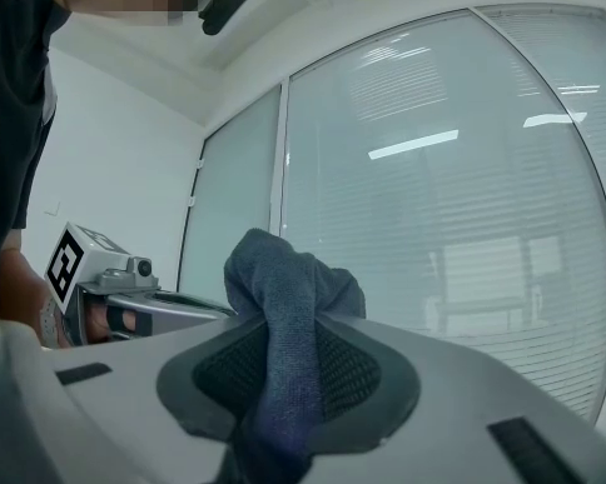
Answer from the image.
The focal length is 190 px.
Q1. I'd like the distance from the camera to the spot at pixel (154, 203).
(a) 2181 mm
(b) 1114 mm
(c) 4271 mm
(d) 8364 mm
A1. b

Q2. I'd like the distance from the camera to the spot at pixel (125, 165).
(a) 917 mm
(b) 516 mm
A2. a

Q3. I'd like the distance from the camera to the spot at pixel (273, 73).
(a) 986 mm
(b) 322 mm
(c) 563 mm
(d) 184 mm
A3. a

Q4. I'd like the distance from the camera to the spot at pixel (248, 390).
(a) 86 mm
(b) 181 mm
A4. a

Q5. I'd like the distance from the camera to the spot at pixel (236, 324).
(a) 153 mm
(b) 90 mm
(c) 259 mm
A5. b

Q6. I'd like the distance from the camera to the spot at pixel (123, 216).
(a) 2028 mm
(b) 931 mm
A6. b

